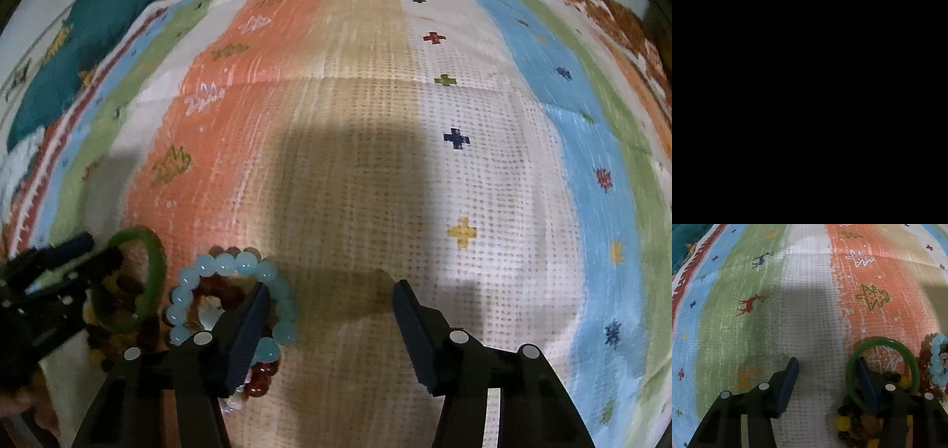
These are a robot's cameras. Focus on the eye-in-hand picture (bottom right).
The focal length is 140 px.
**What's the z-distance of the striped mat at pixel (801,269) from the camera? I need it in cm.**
Around 15.9 cm

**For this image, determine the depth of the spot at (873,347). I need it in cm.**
Around 12.0 cm

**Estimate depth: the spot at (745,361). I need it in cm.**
Around 12.6 cm

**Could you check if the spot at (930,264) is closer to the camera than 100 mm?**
No

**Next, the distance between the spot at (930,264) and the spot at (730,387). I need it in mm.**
Around 353 mm

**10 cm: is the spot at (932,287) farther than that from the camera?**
Yes

